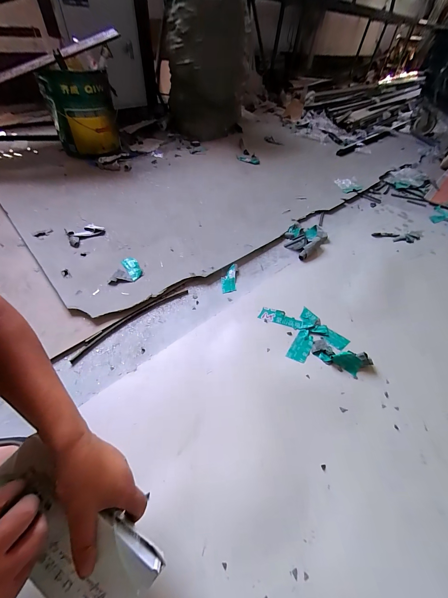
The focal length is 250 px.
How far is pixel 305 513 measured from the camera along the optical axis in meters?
0.385

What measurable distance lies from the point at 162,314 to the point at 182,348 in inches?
4.70

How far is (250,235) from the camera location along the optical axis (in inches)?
33.02

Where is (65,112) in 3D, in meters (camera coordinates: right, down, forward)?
(-0.677, -0.796, 1.060)

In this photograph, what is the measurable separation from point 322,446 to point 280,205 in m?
0.854

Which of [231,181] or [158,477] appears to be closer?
[158,477]

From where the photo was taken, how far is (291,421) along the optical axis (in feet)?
1.529

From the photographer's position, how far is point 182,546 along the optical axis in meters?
0.351

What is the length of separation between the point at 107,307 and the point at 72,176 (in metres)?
0.860

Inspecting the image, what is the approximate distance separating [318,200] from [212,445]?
102.3 cm

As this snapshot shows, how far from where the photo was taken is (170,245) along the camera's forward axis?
2.644ft

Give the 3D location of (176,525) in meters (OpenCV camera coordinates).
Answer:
(-0.069, 0.334, 0.366)

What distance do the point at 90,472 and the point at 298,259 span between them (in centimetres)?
71.9

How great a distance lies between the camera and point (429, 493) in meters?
0.411

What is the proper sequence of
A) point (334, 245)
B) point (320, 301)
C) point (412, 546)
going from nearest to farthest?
point (412, 546)
point (320, 301)
point (334, 245)

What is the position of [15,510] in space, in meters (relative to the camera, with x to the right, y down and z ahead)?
(-0.190, 0.193, 0.227)

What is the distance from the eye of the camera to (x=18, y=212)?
0.866m

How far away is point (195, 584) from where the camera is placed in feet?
1.072

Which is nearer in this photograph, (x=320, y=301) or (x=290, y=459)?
(x=290, y=459)

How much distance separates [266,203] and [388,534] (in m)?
0.970

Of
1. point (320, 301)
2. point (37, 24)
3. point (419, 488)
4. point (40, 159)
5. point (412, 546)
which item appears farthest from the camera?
point (37, 24)

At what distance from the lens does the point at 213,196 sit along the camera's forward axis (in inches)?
40.32

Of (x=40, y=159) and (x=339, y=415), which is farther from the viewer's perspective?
(x=40, y=159)
